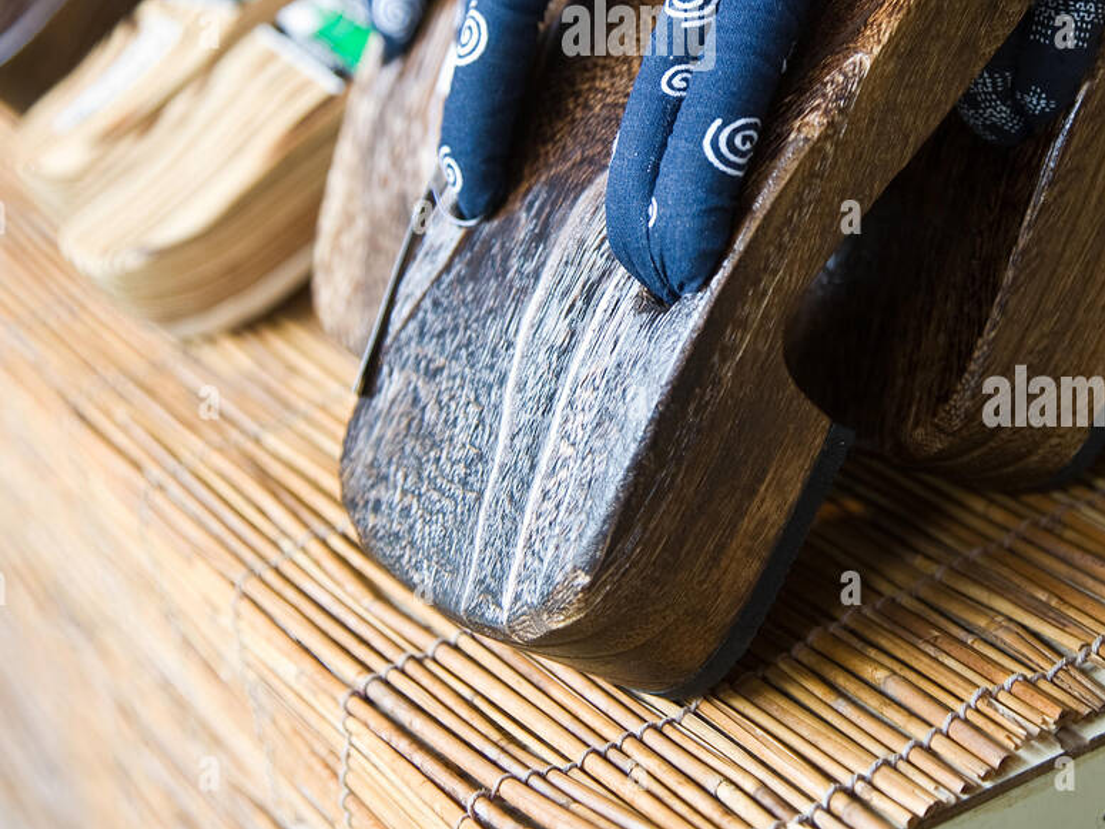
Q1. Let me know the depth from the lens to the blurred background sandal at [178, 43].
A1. 62.3cm

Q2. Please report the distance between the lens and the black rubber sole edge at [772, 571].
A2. 40.3cm

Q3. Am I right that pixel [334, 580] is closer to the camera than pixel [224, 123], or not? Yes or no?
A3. Yes

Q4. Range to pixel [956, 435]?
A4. 43.2cm

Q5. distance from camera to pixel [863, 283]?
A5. 45.6cm

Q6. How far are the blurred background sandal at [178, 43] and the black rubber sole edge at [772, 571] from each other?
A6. 27.0cm

